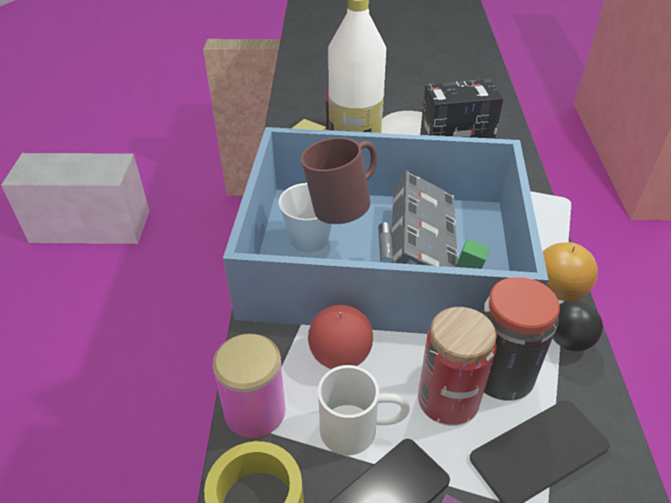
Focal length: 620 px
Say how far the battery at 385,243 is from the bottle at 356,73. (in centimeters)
26.4 centimetres

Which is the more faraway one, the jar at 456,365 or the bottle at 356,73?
The bottle

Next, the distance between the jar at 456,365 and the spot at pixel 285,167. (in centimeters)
50.2 centimetres

